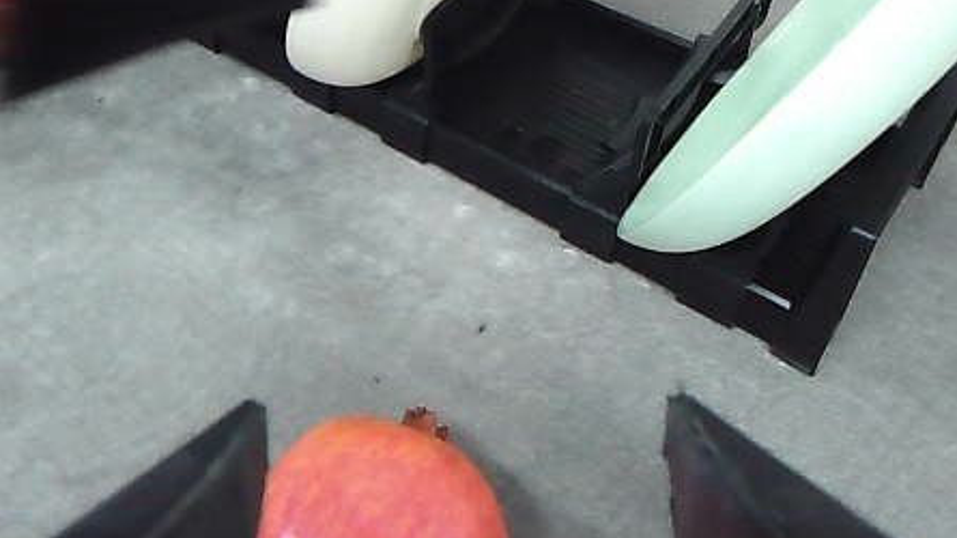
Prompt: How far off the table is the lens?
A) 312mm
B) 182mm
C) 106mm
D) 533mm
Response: A) 312mm

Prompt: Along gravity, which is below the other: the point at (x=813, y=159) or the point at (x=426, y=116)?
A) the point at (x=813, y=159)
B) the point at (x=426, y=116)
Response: B) the point at (x=426, y=116)

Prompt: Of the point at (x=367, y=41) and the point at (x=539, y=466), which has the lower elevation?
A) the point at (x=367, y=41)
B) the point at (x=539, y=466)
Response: B) the point at (x=539, y=466)

